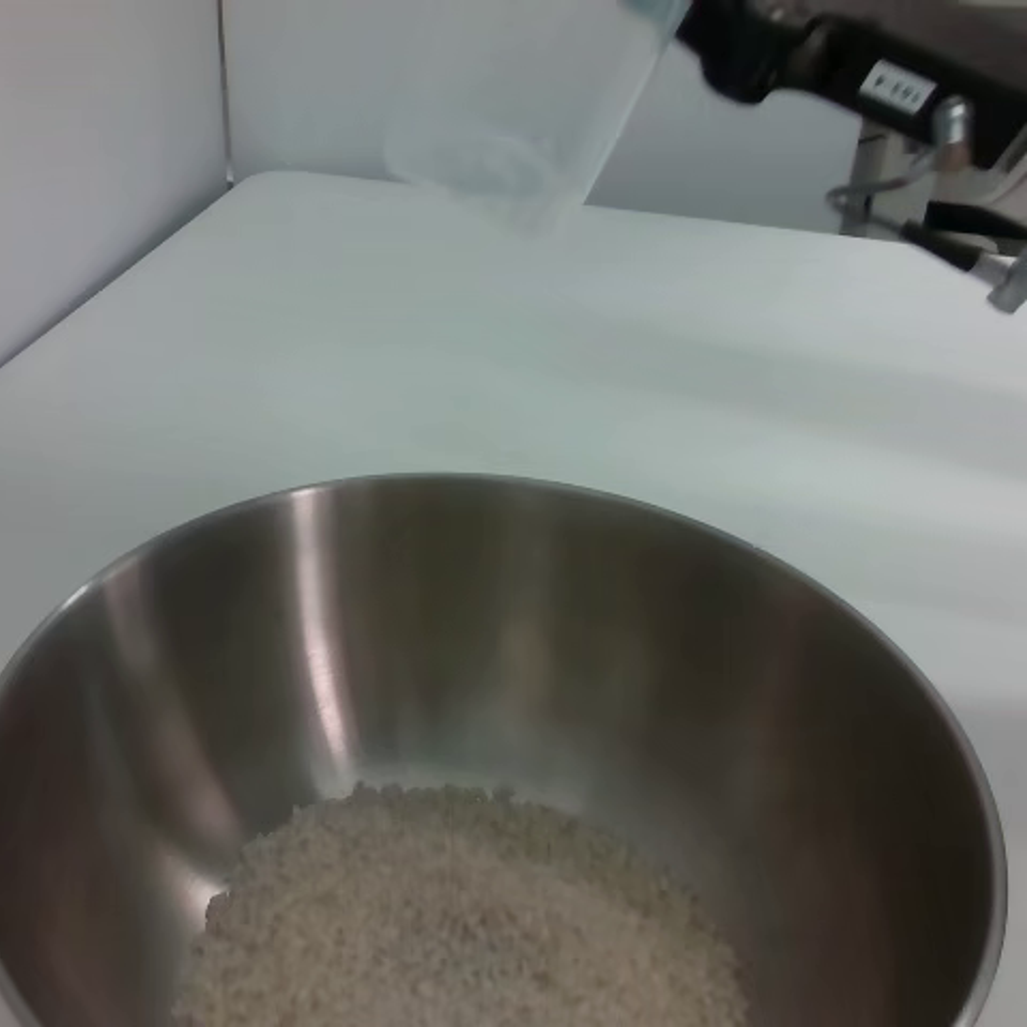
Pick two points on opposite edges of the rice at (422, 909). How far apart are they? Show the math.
True span ≈ 13.1 cm
Endpoints: (212, 909), (696, 909)
Span in pixels = 696 − 212 = 484 px
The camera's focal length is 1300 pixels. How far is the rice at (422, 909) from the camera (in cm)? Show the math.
Distance = focal length × true span ÷ span in pixels = 1300 × 13.1 ÷ 484 = 35.2 cm
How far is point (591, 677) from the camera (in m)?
0.389
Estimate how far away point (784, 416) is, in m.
0.575
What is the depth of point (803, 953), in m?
0.329
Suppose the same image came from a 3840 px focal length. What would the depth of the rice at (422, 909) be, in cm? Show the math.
Distance = focal length × true span ÷ span in pixels = 3840 × 13.1 ÷ 484 = 103.9 cm
